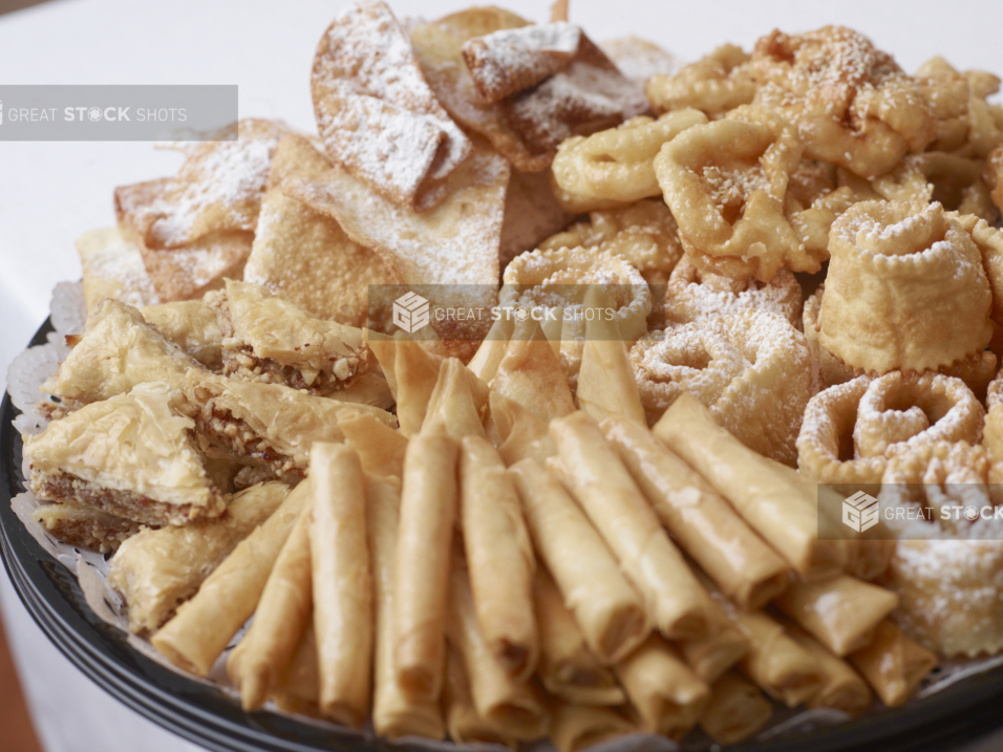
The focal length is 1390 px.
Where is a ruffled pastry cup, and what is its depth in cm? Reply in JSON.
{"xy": [986, 544], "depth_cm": 39.4}
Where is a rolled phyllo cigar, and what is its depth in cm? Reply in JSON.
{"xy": [341, 583], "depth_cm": 39.3}
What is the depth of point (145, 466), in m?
0.447
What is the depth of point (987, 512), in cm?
40.6
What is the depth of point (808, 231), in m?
0.522
